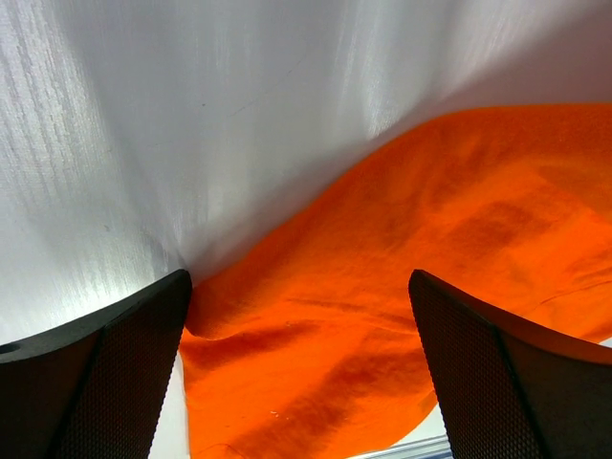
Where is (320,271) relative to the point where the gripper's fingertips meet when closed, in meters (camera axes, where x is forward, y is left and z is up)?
(0.003, -0.009, 0.002)

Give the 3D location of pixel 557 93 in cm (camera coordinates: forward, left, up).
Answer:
(13.0, -8.8, 4.9)

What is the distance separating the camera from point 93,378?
81mm

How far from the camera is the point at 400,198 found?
0.141 m

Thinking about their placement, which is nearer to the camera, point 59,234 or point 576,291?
point 59,234

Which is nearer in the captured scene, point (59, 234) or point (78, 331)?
point (78, 331)

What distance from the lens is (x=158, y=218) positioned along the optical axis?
0.127 metres

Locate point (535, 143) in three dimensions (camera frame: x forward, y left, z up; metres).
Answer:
(0.134, -0.082, 0.032)

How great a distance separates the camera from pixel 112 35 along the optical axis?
0.089 m

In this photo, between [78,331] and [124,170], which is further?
[124,170]

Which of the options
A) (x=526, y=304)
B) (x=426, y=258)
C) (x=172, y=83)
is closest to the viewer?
(x=172, y=83)

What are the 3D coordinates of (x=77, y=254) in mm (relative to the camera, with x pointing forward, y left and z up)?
(129, 80, -8)

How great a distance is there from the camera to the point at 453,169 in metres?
0.136

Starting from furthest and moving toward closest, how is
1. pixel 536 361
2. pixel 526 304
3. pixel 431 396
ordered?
pixel 431 396
pixel 526 304
pixel 536 361

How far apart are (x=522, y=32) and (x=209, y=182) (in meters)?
0.107

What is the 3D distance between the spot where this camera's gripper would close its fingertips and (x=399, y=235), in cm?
4.4

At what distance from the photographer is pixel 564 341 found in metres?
0.080

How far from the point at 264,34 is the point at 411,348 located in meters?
0.182

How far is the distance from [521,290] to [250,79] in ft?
0.563

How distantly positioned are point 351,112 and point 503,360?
0.080m

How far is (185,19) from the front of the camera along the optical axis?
0.090m

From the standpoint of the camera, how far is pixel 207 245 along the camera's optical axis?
14.1 cm

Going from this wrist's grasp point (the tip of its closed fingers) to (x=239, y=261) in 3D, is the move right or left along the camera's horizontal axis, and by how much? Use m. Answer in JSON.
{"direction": "left", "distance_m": 0.024}

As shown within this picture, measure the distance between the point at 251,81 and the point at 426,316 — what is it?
0.097 metres

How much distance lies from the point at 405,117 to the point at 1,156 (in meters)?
0.119

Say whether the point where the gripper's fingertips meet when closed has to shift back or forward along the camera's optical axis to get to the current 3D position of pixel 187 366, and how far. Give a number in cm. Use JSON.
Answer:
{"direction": "forward", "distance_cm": 3.0}

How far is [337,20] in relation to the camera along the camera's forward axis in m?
0.098
